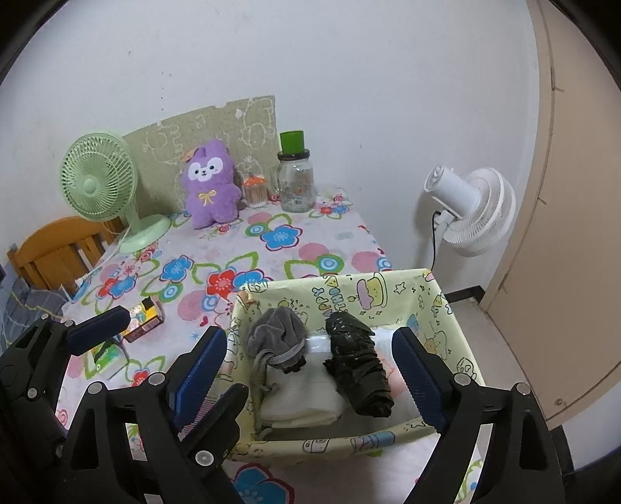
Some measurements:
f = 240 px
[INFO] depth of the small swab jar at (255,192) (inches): 22.5
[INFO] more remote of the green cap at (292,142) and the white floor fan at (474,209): white floor fan
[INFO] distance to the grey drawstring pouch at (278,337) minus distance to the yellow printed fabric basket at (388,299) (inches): -1.7
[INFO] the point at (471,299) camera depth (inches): 47.6
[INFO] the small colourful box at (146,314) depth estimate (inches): 11.8
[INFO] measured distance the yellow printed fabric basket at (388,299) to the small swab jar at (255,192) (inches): 17.8
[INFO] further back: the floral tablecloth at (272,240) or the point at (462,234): point at (462,234)
